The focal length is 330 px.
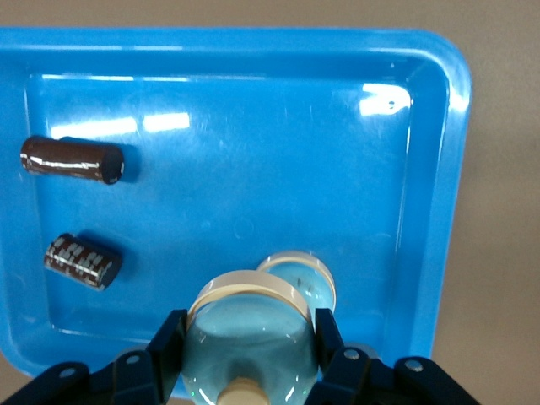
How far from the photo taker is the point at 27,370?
26.5cm

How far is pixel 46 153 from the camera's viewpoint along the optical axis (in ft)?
0.757

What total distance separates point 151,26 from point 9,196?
165 mm

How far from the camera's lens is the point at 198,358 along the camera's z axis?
121mm

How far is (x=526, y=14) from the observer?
0.201 meters

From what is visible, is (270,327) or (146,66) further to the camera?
(146,66)

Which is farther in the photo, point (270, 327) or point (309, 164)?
point (309, 164)

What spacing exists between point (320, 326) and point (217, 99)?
0.549 feet

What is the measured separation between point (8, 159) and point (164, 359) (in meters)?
0.216

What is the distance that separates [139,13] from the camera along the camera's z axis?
228 millimetres

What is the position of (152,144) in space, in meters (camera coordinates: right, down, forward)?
(-0.089, -0.044, 0.243)

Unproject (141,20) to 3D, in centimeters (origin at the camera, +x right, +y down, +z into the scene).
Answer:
(-9.3, -13.0, 22.9)

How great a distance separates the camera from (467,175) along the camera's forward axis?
223 mm

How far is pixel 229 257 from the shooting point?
25.4cm

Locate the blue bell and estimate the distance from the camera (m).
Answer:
(251, 345), 0.117 m

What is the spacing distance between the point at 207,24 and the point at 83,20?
9.3 centimetres

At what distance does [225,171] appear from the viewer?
24.0 cm

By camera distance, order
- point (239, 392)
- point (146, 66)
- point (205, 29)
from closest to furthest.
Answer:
point (239, 392) → point (205, 29) → point (146, 66)
